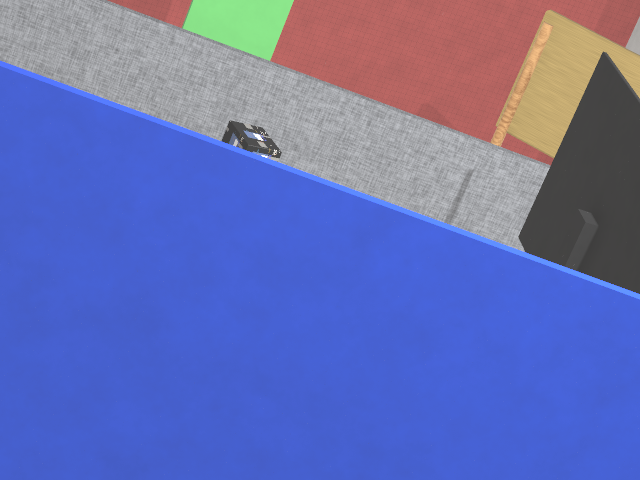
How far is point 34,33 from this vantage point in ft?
12.992

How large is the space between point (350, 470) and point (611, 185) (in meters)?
0.791

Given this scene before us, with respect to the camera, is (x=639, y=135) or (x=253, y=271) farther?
(x=639, y=135)

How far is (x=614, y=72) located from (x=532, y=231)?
1.093ft

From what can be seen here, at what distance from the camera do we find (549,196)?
3598mm

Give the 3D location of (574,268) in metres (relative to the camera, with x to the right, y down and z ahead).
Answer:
(0.418, 0.047, 3.357)

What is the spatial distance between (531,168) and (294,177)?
4.851ft

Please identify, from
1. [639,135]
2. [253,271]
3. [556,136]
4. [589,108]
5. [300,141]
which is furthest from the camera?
[556,136]

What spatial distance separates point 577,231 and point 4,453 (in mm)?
1057

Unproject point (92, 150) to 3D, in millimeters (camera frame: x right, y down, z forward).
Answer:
(-294, -116, 2643)

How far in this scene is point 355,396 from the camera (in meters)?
2.774

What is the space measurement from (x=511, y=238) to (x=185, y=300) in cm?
150.9

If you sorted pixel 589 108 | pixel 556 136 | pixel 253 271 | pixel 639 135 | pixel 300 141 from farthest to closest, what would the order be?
pixel 556 136
pixel 300 141
pixel 589 108
pixel 639 135
pixel 253 271

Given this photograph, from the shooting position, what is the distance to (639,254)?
10.315 ft

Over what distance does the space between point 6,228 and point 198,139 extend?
283mm

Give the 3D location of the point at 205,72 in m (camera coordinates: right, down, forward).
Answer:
(-0.224, -0.327, 3.989)

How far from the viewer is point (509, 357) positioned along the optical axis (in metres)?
2.752

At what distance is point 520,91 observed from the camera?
16.537 ft

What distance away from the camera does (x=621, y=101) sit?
340.6 cm

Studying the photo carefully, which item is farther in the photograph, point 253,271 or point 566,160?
point 566,160

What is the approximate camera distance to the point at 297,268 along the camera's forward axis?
8.871ft

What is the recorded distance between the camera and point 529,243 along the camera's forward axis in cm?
362.4

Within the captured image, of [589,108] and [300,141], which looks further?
[300,141]
